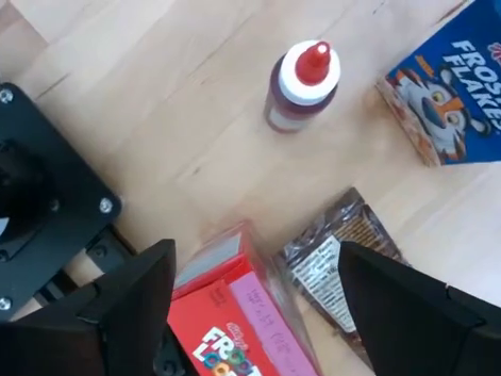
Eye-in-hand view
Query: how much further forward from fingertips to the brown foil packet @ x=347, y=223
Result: approximately 13.4 centimetres
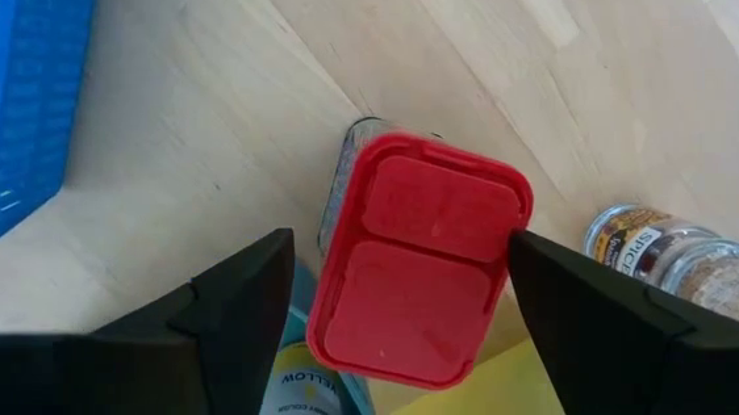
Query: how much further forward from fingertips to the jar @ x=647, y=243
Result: approximately 4.7 centimetres
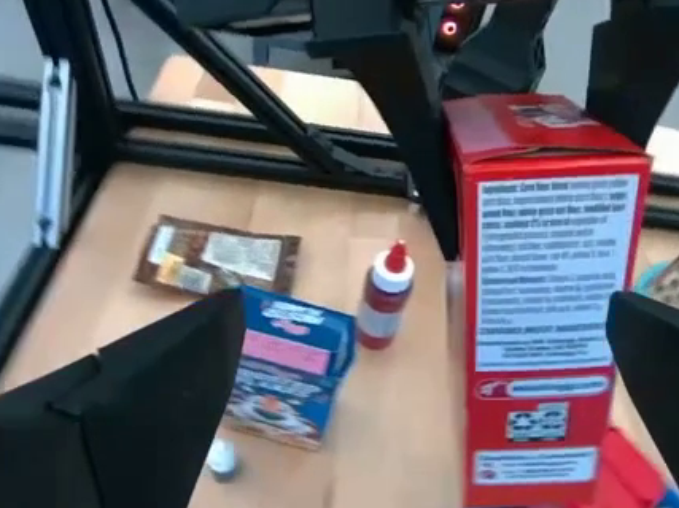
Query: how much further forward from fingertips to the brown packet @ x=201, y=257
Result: approximately 29.5 centimetres
